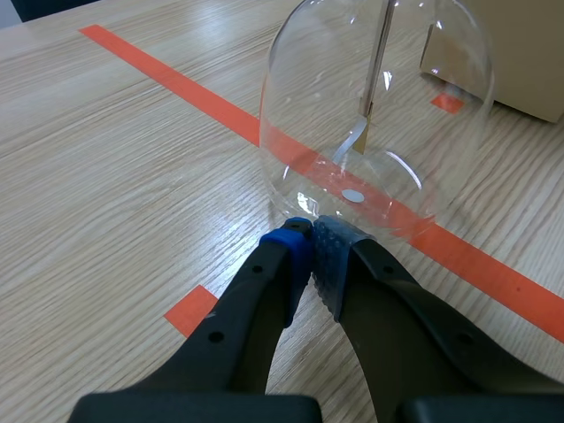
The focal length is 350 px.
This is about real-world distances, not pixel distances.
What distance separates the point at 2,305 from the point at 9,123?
0.150 meters

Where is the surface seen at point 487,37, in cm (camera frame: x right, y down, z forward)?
(12.9, -10.9, 21.8)

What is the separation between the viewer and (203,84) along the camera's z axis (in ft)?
0.866

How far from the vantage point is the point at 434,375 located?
0.064 metres

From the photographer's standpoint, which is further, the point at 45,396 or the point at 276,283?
the point at 45,396

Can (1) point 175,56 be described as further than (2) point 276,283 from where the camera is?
Yes

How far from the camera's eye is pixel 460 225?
17.1 centimetres

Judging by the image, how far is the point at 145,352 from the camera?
135mm

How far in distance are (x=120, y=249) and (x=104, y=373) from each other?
0.057 meters

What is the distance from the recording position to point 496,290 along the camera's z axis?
147 millimetres

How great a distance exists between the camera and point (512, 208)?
0.580ft

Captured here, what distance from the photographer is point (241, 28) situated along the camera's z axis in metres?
0.328

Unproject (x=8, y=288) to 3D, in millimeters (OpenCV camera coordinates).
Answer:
(-123, 35, 155)

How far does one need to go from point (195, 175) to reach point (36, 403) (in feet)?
0.406

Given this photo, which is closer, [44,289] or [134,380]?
[134,380]

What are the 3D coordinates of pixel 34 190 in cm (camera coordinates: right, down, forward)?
(-13.9, -1.2, 19.5)

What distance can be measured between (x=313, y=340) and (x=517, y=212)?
0.409ft

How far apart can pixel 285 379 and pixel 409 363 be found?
2.65 inches

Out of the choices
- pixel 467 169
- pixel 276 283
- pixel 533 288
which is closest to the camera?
pixel 276 283

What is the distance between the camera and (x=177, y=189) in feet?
0.631

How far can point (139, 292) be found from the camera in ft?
0.499

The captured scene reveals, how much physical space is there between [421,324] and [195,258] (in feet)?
0.382

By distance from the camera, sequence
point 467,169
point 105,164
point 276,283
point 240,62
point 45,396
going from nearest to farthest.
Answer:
point 276,283, point 45,396, point 467,169, point 105,164, point 240,62
